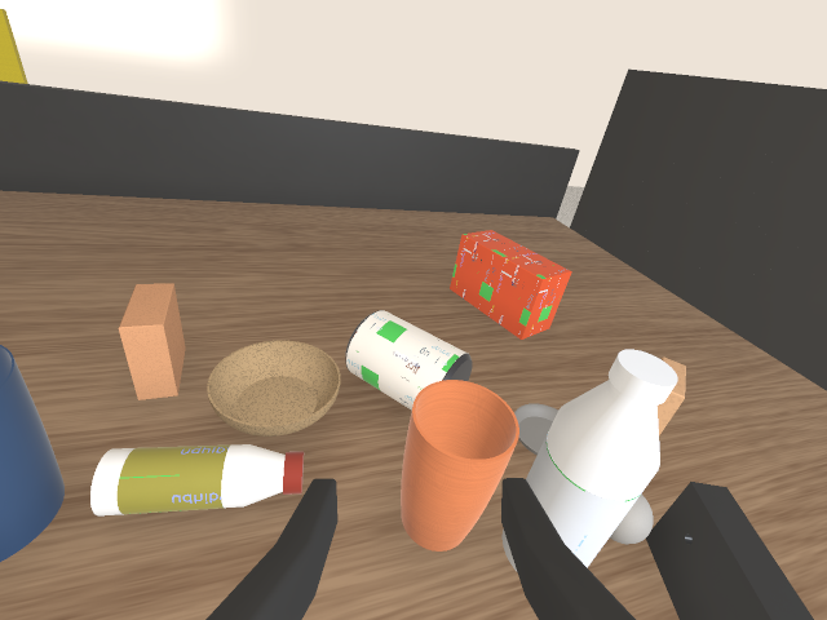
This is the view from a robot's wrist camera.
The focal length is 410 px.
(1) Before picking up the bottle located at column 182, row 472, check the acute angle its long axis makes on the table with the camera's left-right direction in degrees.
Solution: 10°
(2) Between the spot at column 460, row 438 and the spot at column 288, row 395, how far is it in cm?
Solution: 17.9 centimetres
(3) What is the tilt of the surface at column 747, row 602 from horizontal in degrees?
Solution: 90°
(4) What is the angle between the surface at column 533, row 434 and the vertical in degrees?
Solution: 90°
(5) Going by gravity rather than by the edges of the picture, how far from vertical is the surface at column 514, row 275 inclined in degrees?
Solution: 0°
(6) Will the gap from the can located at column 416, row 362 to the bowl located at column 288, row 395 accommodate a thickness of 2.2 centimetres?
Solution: no
